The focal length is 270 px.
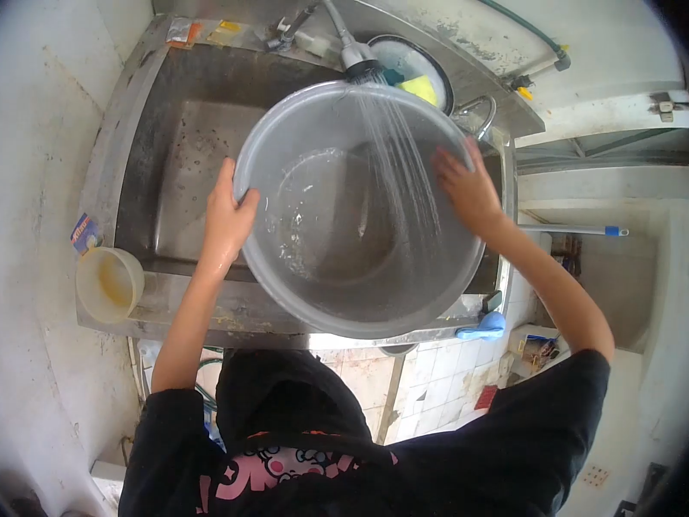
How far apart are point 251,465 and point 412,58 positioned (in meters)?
0.74

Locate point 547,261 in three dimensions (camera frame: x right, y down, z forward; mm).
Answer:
(248, 5, 253)

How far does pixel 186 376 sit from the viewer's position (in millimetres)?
268

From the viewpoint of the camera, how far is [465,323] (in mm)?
701

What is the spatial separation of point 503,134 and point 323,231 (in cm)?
76.9

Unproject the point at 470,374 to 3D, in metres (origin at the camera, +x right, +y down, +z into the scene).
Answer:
(1.155, 1.042, 2.043)

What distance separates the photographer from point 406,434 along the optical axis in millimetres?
1765

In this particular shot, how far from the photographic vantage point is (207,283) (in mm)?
246

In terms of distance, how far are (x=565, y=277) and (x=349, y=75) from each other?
1.205ft

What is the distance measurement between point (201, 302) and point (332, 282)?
0.28 meters

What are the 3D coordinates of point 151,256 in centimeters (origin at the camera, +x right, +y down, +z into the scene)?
(-54.3, -0.2, 60.7)

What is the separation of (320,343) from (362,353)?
266 mm

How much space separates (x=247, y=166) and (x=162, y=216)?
1.662ft

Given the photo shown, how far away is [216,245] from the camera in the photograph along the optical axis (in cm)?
24.6

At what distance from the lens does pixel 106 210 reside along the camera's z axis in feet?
1.08

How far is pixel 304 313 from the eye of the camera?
0.980 feet

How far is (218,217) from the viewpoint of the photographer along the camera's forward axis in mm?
249

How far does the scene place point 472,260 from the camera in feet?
1.20
